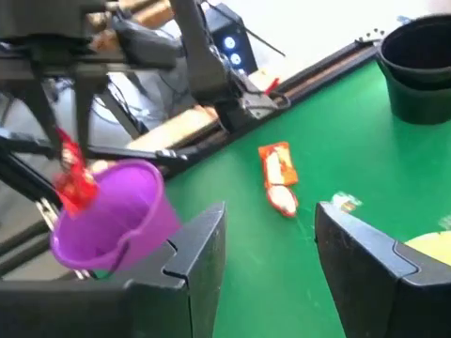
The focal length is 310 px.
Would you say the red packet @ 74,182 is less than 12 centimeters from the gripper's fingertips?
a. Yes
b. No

b. No

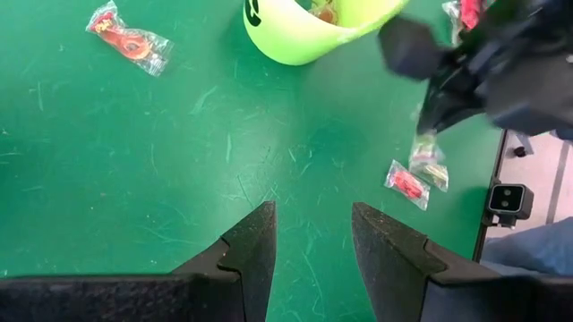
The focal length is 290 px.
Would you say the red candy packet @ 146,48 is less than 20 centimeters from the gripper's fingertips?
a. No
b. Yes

a. No

